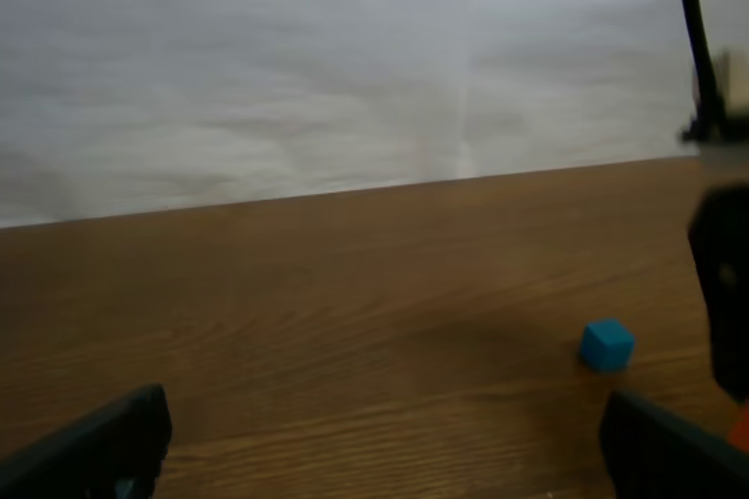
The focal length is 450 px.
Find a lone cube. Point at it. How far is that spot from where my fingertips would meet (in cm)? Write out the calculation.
Where the fingertips would meet: pixel (381, 416), depth ≈ 9.6 cm
Lone cube: pixel (608, 344), depth ≈ 32.5 cm
Ahead = object depth − fingertip depth = 32.5 − 9.6 = 22.9 cm
Right of the fingertips ≈ 16.6 cm
Down from the fingertips ≈ 3.3 cm
Distance = √(ahead² + right² + down²) = √(22.9² + 16.6² + 3.3²) = 28.5 cm
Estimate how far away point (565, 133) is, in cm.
68.3
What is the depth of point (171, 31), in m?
0.509
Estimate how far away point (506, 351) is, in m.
0.358
